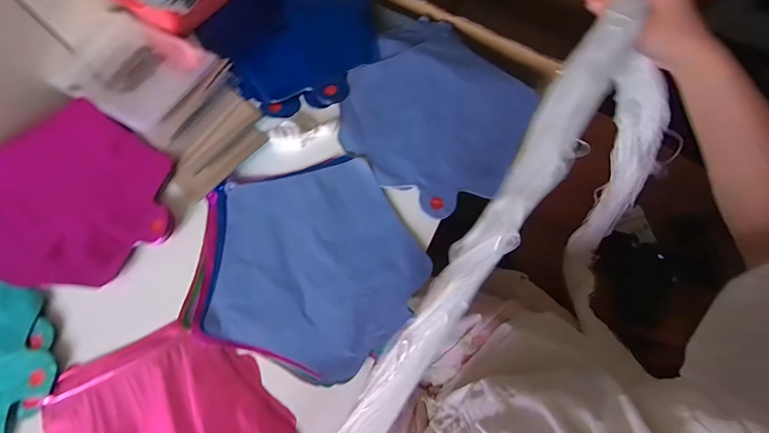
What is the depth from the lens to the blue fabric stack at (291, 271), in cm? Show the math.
Edges: (201, 270), (432, 270)
True size across the view ≈ 25.3 cm
Size in pixels = 432 − 201 = 231 px
Focal length ≈ 380 px
Depth = focal length × true size / size in pixels = 380 × 25.3 / 231 = 41.6 cm
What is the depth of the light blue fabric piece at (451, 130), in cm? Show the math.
Edges: (349, 71), (499, 186)
True size across the view ≈ 24.0 cm
Size in pixels = √((499 − 349)² + (186 − 71)²) = 189 px
Depth = focal length × true size / size in pixels = 380 × 24.0 / 189 = 48.3 cm
